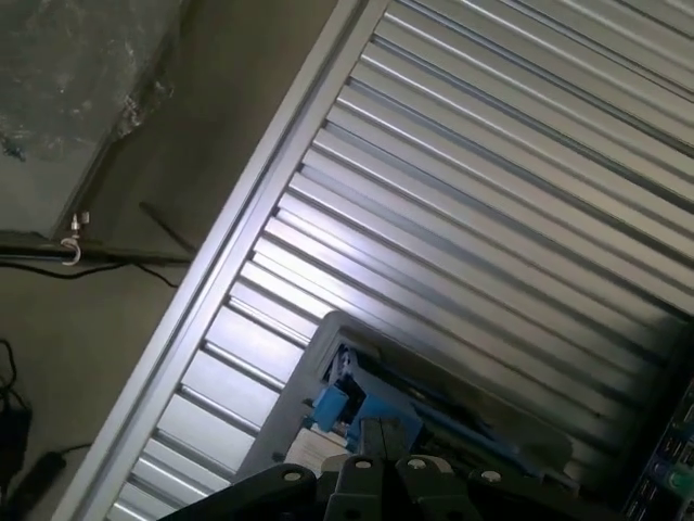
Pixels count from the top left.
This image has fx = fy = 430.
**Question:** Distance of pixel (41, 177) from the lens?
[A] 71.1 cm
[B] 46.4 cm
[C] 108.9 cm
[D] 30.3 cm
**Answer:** C

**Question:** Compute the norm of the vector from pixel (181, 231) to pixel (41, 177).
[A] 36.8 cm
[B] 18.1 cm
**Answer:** A

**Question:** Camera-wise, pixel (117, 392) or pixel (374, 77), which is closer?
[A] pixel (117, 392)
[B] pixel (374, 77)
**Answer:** B

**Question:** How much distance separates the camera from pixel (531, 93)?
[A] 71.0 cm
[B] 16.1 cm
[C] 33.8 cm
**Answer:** C

